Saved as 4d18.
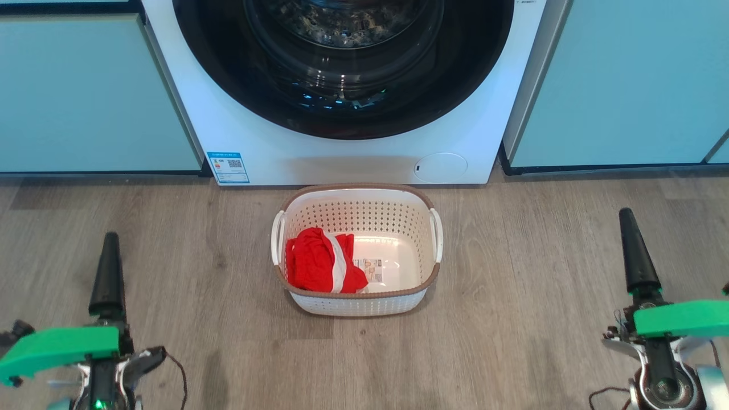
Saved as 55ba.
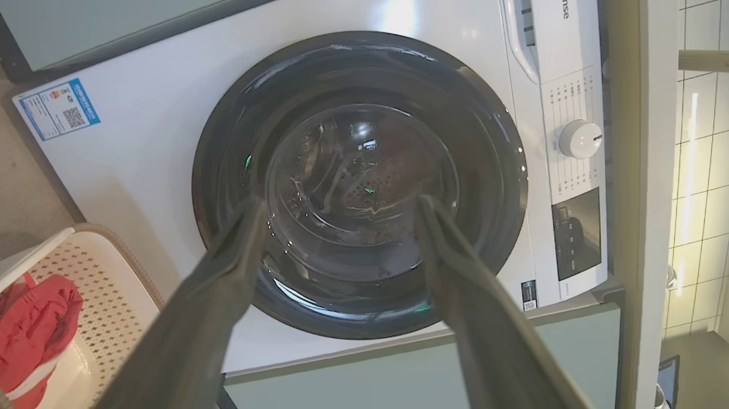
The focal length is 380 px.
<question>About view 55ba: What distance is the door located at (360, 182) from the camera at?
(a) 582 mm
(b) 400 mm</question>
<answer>a</answer>
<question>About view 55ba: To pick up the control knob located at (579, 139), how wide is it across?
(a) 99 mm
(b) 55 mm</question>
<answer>b</answer>
